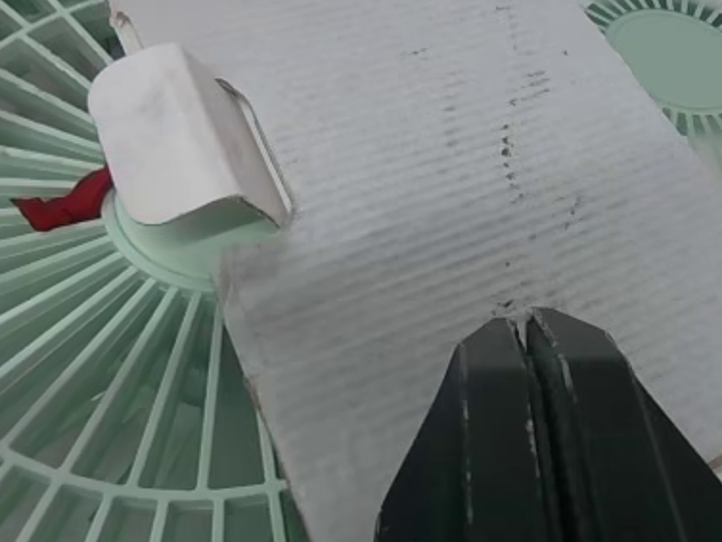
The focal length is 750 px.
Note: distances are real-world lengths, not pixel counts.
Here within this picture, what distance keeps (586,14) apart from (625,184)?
44mm

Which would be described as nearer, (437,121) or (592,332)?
(592,332)

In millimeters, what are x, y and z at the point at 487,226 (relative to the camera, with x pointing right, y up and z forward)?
(19, 7, 113)

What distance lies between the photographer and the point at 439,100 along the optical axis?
0.128 meters

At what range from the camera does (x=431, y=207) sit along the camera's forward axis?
0.115 m

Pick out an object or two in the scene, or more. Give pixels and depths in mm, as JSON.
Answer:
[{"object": "small white tag", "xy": [182, 136], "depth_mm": 108}]

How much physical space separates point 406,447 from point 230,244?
0.039 m

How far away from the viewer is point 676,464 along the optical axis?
64mm

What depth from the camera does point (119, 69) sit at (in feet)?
0.373

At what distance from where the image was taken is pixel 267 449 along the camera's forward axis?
4.13 inches

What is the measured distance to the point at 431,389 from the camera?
98 millimetres

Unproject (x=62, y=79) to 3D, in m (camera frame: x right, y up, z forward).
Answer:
(-0.055, 0.036, 0.148)

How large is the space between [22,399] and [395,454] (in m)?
0.058

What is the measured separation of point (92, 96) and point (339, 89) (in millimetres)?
38

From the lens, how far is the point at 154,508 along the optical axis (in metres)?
0.106

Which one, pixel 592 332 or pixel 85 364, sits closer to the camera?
pixel 592 332

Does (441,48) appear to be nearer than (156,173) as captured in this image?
No

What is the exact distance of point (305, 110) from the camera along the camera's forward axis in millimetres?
125
